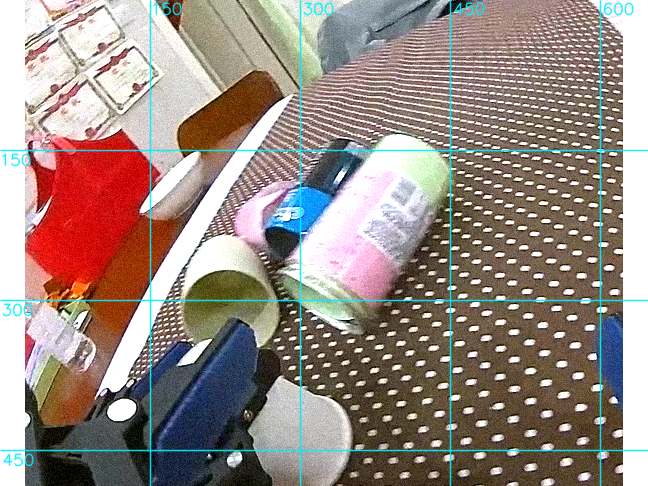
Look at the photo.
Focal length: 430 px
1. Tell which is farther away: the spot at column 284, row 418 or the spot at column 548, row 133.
The spot at column 548, row 133
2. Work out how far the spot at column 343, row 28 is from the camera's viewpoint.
0.999 meters
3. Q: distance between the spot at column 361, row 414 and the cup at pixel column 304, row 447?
0.045 meters
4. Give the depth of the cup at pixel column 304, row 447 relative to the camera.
0.209 meters
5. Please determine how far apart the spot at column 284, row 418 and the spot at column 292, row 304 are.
0.156 meters
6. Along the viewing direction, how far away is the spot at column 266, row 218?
0.383 meters
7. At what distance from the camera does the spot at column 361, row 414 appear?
0.239 meters
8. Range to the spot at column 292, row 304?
0.358 meters
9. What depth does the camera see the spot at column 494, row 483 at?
0.161 meters
